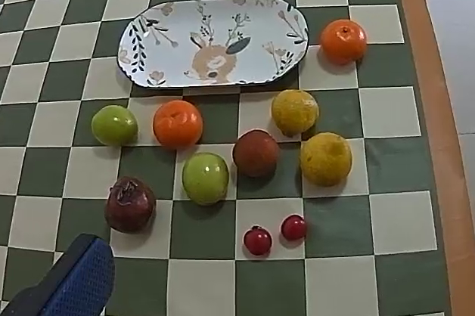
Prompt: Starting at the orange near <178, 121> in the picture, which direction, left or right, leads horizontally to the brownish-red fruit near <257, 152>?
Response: right

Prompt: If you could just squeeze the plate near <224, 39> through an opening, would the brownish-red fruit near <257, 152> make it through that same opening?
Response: yes

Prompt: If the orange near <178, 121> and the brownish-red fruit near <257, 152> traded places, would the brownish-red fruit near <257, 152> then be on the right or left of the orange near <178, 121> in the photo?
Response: left

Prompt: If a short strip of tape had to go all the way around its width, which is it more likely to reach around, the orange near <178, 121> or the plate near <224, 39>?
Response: the orange

